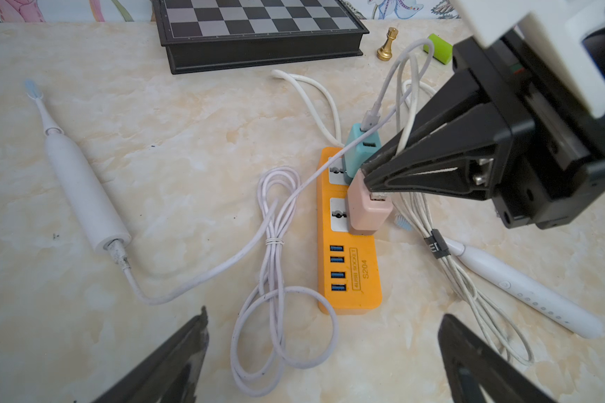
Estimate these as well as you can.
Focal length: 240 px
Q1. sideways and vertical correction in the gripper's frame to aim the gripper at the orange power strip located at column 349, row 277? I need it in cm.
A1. right by 2.1 centimeters, then down by 5.6 centimeters

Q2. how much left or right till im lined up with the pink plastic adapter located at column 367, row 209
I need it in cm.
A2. right by 3.3 centimeters

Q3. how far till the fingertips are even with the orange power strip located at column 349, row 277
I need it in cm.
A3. 8.2 centimeters

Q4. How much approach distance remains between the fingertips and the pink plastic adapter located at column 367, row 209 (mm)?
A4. 95 millimeters

